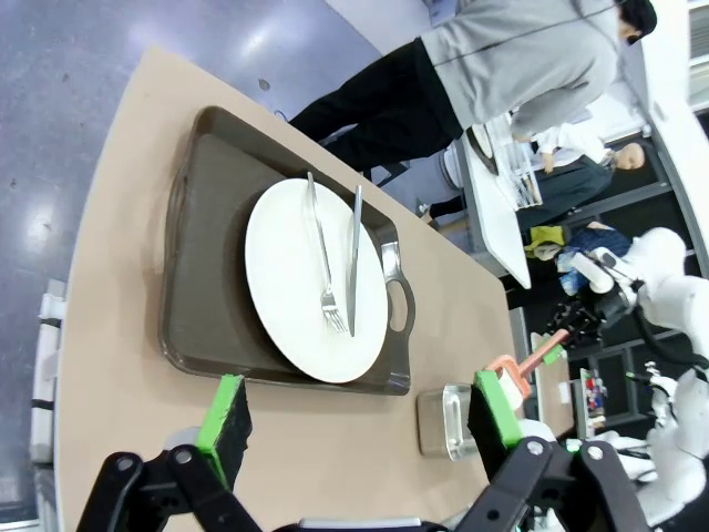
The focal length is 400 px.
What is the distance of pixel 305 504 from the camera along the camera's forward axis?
390mm

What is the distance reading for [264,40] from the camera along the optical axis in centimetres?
195.4

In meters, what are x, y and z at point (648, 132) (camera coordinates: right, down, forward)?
(3.255, -1.539, 3.388)

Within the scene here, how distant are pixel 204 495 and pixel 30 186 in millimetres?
1255

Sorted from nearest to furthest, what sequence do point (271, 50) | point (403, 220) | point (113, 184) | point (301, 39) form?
point (113, 184) → point (403, 220) → point (271, 50) → point (301, 39)

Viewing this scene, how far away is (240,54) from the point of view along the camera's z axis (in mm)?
1765

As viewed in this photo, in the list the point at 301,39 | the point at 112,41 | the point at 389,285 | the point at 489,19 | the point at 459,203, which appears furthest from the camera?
the point at 459,203

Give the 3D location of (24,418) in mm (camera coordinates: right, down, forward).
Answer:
(-861, 383, 747)

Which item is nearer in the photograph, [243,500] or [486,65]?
[243,500]

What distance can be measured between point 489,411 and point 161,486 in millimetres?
98

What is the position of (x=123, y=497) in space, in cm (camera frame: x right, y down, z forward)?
(-5.7, 5.6, 7.7)

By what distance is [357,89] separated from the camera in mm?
1238

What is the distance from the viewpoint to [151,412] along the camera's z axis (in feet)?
0.961

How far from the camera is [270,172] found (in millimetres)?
485

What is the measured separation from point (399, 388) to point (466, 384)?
0.323 metres

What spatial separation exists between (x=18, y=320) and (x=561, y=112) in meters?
1.668

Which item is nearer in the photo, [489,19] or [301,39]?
[489,19]

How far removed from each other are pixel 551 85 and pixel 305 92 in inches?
59.73

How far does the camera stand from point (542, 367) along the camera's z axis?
6.607 ft

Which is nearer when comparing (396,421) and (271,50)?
(396,421)

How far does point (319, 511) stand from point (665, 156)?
484.9 centimetres

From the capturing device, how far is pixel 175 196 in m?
0.362

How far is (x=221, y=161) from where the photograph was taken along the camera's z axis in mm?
425
